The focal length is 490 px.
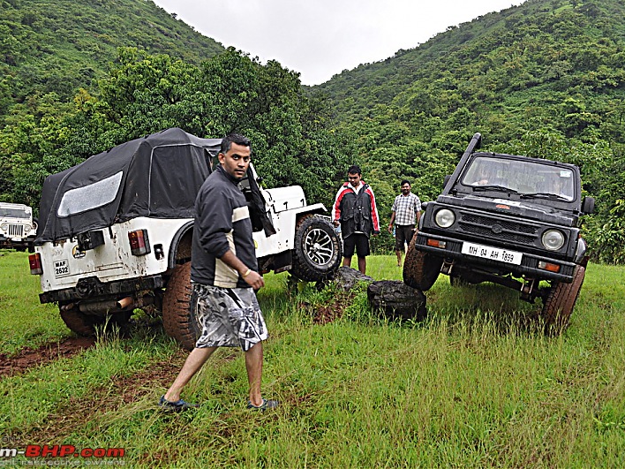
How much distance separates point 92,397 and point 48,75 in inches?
2450

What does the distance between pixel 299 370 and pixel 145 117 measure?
1946cm

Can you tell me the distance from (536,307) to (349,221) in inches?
121

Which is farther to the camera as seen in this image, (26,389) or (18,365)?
(18,365)

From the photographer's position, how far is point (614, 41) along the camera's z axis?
7193cm

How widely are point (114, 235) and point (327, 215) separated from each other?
332 cm

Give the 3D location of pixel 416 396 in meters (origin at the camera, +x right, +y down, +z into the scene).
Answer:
(0.76, 1.18, 3.57)

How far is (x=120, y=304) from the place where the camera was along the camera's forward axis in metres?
5.01

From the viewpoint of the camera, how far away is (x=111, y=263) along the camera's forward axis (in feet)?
16.6

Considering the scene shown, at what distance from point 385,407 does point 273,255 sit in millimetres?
3249

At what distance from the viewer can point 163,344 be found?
17.8 feet

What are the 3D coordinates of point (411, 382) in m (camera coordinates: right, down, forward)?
(0.78, 1.16, 3.82)

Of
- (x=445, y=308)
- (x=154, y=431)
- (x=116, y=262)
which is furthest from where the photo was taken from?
(x=445, y=308)

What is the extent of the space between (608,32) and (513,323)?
290 feet

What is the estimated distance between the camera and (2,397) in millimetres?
4071

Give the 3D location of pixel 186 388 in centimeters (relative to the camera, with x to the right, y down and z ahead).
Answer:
(-100, 122, 387)

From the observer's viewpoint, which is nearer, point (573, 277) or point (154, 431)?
point (154, 431)

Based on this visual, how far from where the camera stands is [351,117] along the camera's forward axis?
66.8 meters

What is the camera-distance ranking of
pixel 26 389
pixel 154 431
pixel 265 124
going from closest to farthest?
pixel 154 431, pixel 26 389, pixel 265 124

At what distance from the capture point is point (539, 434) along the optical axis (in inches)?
122

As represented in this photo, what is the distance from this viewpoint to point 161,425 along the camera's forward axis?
3.38 metres

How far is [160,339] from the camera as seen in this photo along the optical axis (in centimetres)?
563

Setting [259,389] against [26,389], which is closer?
[259,389]
